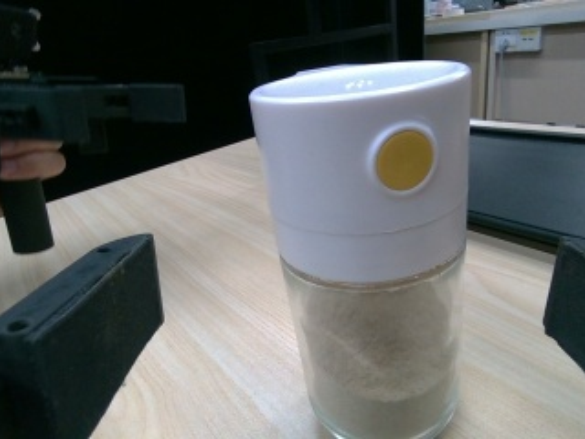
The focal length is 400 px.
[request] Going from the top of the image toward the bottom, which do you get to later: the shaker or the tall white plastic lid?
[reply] The shaker.
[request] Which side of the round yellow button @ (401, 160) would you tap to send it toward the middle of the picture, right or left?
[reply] Right.
